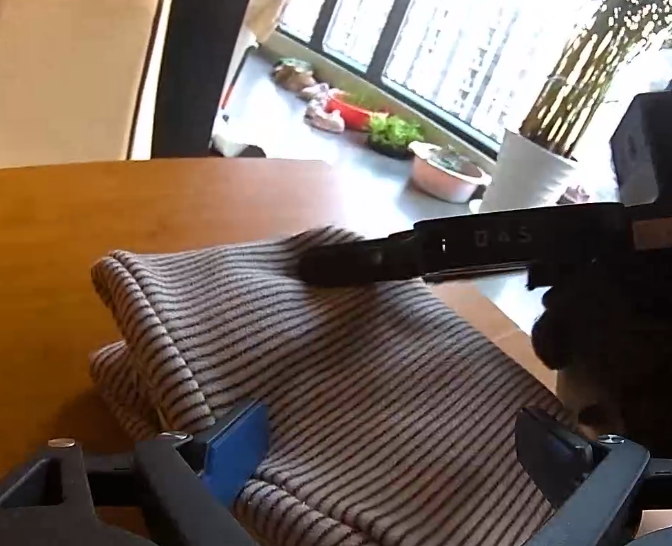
When you look at this picture and think about how far things are from the camera, which would you say is nearer, the potted palm at [533, 172] or the beige sofa at [58, 62]? Answer: The closer one is the beige sofa.
So is the point at [165, 383] further from the camera than 0.2 m, would you say? True or false? Answer: False.
Which is closer to where the photo was taken from, the point at [398, 97] or the point at [116, 533]? Answer: The point at [116, 533] is closest.
depth from camera for the point at [445, 166] Answer: Roughly 2.17 m.
I'd like to know which is nearer the camera: the point at [531, 22] or the point at [165, 206]. Answer: The point at [165, 206] is closest.
